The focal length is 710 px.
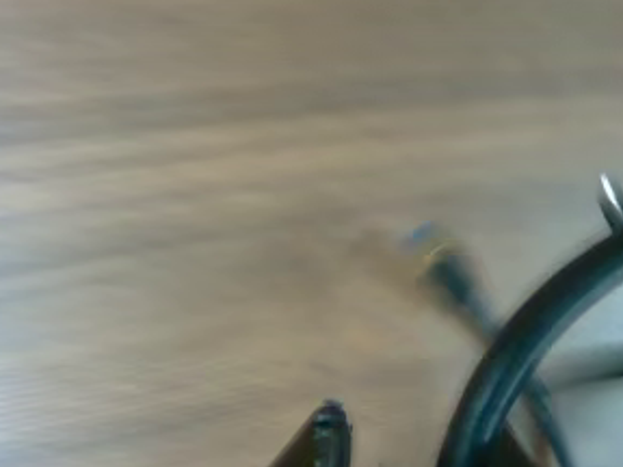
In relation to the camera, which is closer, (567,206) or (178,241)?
(178,241)

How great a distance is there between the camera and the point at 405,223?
0.853ft

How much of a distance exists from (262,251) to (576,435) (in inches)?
5.37

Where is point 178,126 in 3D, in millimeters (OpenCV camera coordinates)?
(-45, -38, 253)

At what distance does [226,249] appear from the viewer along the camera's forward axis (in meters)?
0.249

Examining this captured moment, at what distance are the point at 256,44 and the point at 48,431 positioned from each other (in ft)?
0.481

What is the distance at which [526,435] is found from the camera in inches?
10.05

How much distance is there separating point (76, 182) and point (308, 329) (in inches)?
3.61

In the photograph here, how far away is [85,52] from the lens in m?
0.252

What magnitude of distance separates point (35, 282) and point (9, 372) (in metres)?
0.029

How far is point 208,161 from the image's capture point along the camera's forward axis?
0.830 ft

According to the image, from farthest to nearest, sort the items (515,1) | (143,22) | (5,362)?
(515,1) → (143,22) → (5,362)

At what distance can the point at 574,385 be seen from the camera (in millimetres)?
261

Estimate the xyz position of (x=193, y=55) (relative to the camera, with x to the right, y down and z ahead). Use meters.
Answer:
(-0.041, -0.064, 0.258)

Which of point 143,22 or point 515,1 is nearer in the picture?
point 143,22

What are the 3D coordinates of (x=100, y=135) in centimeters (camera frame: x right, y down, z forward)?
(-7.0, -3.4, 24.9)

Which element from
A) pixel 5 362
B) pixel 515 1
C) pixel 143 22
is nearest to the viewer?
pixel 5 362

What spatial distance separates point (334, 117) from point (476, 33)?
0.071 metres

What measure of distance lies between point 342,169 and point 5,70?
118mm

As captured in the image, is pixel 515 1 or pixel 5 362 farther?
pixel 515 1

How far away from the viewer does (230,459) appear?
240mm

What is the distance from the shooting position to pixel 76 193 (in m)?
0.245

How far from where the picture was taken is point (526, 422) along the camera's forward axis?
0.840ft
